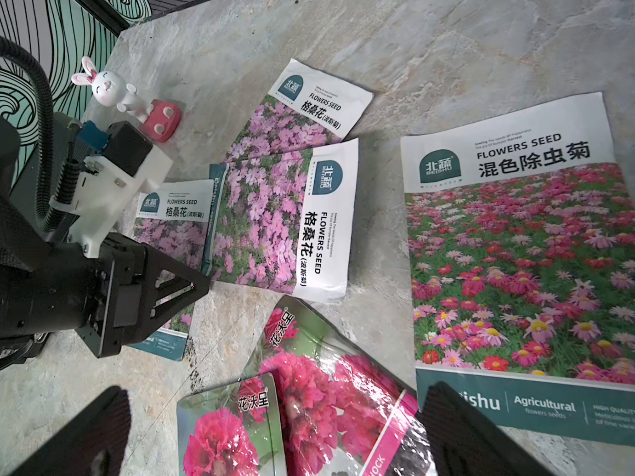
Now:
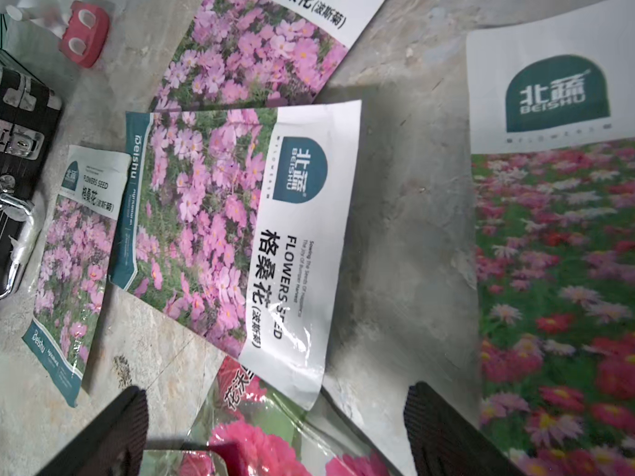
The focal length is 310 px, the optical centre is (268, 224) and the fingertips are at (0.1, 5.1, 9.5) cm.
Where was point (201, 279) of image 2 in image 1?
[264, 253]
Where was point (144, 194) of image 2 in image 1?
[221, 211]
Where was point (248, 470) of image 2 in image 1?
[286, 382]
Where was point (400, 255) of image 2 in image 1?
[373, 246]
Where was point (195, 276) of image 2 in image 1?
[260, 253]
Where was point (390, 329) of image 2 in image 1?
[369, 285]
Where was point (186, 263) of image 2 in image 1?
[254, 246]
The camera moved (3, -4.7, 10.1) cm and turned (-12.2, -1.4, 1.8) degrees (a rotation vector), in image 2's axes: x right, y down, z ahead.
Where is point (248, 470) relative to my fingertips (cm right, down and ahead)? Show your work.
In image 1: (286, 382)
Lens distortion: small
With the camera's turn undone = (286, 382) rotated by (12.2, 1.4, -1.8) degrees = (296, 305)
Shift in y = 305 - 470 = -165 px
Pixels from centre = 305 - 224 = 81 px
Depth = (focal length * move down - pixels from centre * move ahead) / shift = (310 * (-4.7) - 81 * 10.1) / (-165) = (-1457 - 818.1) / (-165) = -2275.1 / (-165) = 13.8 cm
Right of the camera ~ -0.9 cm
Down from the camera ~ 10.2 cm
From the fingertips = (right, down, depth) - fingertips = (-0.9, 10.2, 13.8) - (0.1, 5.1, 9.5) = (-1.0, 5.1, 4.3) cm
If I closed now, would that point be between the fingertips? no
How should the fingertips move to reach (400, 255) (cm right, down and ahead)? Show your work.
In image 1: (373, 246)
Lens distortion: small
With the camera's turn undone = (373, 246) rotated by (12.2, 1.4, -1.8) degrees = (382, 176)
Shift in y = 176 - 255 = -79 px
Pixels from centre = 176 - 224 = -48 px
Depth = (focal length * move down - pixels from centre * move ahead) / shift = (310 * (-4.7) - (-48) * 10.1) / (-79) = (-1457 - (-484.8)) / (-79) = -972.2 / (-79) = 12.3 cm
Right of the camera = (x - centre x) * depth / focal length = (400 - 268) * 12.3 / 310 = 5.2 cm
Down from the camera = (y - centre y) * depth / focal length = (255 - 224) * 12.3 / 310 = 1.2 cm
From the fingertips = (right, down, depth) - fingertips = (5.2, 1.2, 12.3) - (0.1, 5.1, 9.5) = (5.1, -3.9, 2.8) cm
If I closed now, would that point be between the fingertips? no
